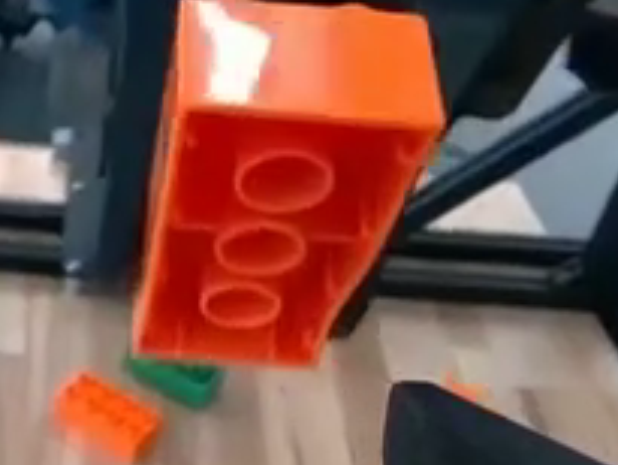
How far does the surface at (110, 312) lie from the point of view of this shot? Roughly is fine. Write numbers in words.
Seventy-one centimetres
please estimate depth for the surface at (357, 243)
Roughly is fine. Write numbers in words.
Thirteen centimetres
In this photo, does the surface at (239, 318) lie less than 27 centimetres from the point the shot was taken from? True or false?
True
